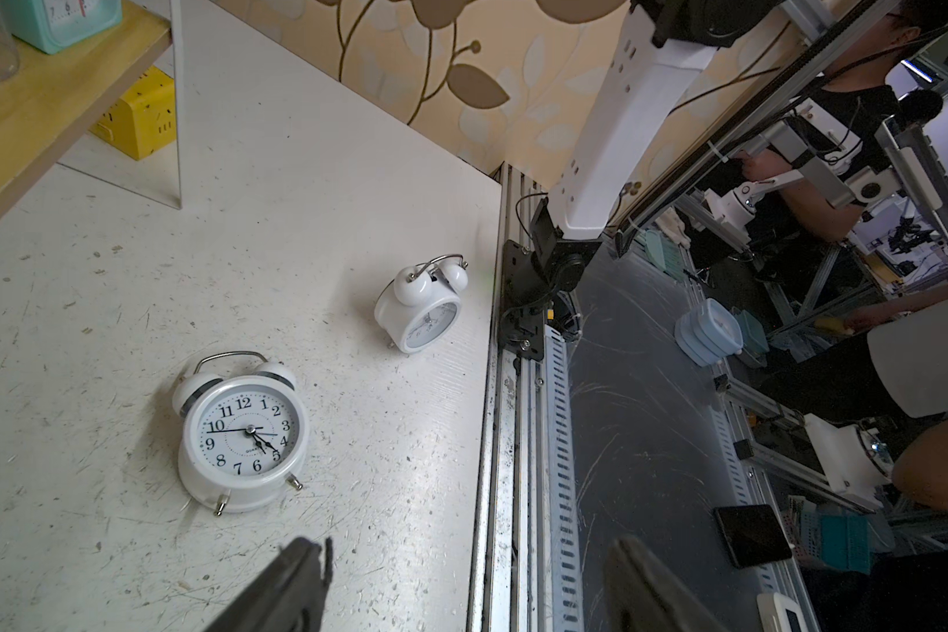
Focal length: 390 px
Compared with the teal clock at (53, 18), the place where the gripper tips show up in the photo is lower.
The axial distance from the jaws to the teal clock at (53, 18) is 7.4 inches.
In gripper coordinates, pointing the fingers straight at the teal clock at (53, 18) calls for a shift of 8.5 inches to the left and 5.4 inches up.
